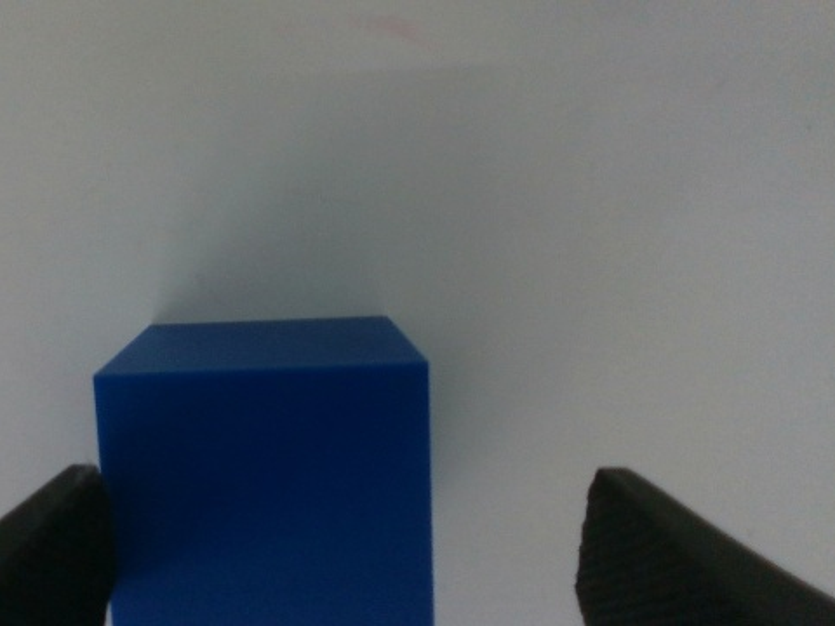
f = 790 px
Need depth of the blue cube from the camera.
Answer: around 12.1 centimeters
